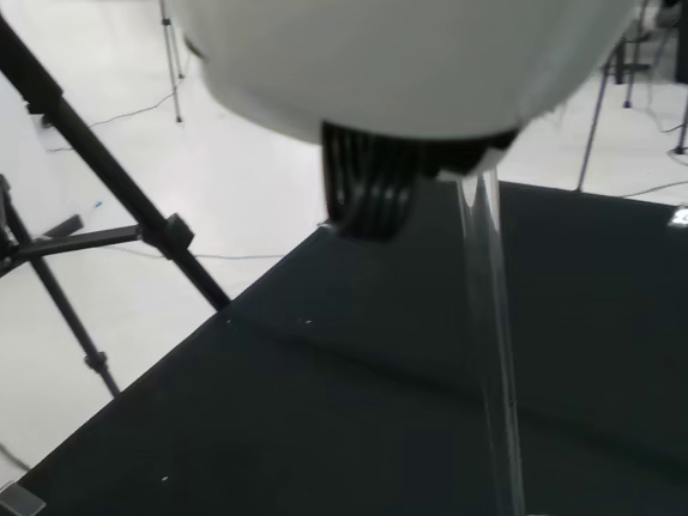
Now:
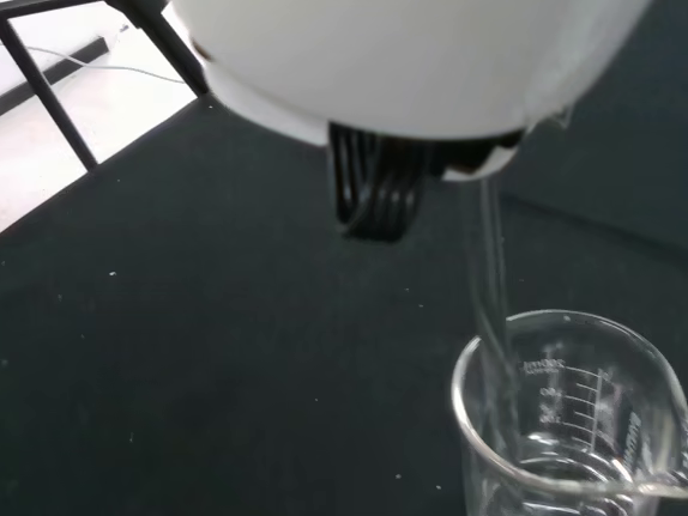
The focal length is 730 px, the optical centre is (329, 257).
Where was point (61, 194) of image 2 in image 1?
[109, 406]
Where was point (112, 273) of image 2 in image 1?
[164, 478]
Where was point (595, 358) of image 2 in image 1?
out of view
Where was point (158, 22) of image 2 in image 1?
[183, 254]
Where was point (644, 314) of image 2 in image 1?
[596, 496]
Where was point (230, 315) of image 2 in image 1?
[270, 511]
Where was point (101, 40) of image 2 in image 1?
[76, 217]
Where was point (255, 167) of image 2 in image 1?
[274, 375]
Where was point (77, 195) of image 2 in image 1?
[123, 406]
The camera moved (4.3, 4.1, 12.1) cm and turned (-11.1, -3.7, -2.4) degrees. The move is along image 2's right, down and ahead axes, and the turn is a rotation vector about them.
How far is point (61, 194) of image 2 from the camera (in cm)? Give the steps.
Match in image 1: (109, 406)
Lens distortion: small
Without the rotation = (109, 406) rotated by (11.1, 3.7, 2.4) degrees = (160, 253)
Parallax in x = 160 - 61 = 99 px
Pixels from centre = 160 - 329 = -169 px
Depth = (focal length * move right - pixels from centre * move ahead) / parallax = (730 * 4.3 - (-169) * 12.1) / 99 = (3139 - (-2044.9)) / 99 = 5183.9 / 99 = 52.4 cm
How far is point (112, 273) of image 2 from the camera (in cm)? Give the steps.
Match in image 1: (164, 478)
Lens distortion: small
Without the rotation = (164, 478) rotated by (11.1, 3.7, 2.4) degrees = (212, 323)
Parallax in x = 212 - 112 = 100 px
Pixels from centre = 212 - 329 = -117 px
Depth = (focal length * move right - pixels from centre * move ahead) / parallax = (730 * 4.3 - (-117) * 12.1) / 100 = (3139 - (-1415.7)) / 100 = 4554.7 / 100 = 45.5 cm
